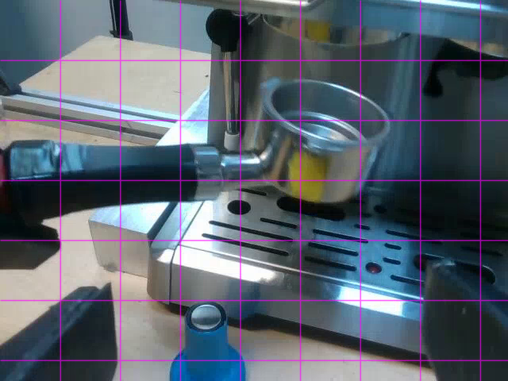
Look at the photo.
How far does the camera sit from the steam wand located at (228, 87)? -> about 38.9 centimetres
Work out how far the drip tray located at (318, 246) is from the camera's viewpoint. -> about 36.3 centimetres
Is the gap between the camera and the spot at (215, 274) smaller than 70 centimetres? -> yes
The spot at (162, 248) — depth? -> about 35.4 centimetres
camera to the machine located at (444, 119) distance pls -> about 36.8 centimetres
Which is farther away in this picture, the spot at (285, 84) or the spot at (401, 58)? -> the spot at (401, 58)
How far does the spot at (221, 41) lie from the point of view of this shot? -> about 36.3 centimetres
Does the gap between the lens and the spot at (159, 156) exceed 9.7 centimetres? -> yes
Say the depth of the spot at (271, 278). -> about 33.6 centimetres
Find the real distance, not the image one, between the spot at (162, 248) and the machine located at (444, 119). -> about 23.2 centimetres
